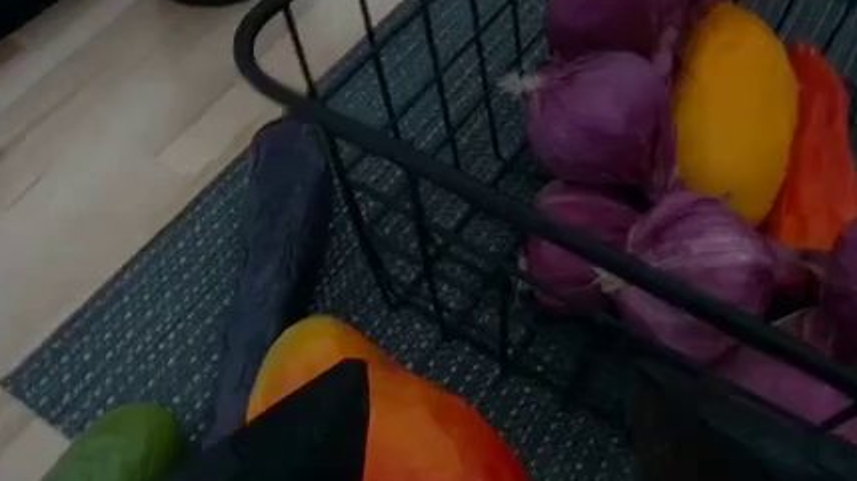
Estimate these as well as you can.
Q: Rotating the picture 90 degrees counterclockwise, which would sit farther right, the yellow fruit near <736, 82> or the eggplant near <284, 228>?
1. the yellow fruit
2. the eggplant
A: 2
Q: After a vertical flip (top swapped with bottom), which half of the image would the yellow fruit near <736, 82> be in, left or right?
1. right
2. left
A: 1
Q: If a robot sorting these two by position mixed up its rule and ordered them left-to-right instead of right-to-left, which comes first, the yellow fruit near <736, 82> or the eggplant?
1. the eggplant
2. the yellow fruit
A: 1
Q: Where, left or right, would the eggplant be in a top-bottom flipped copy of the picture?
1. left
2. right
A: 1
Q: When a scanner sweeps this picture from top to bottom, does it reach the eggplant earlier than the yellow fruit near <736, 82>?
1. yes
2. no
A: 2
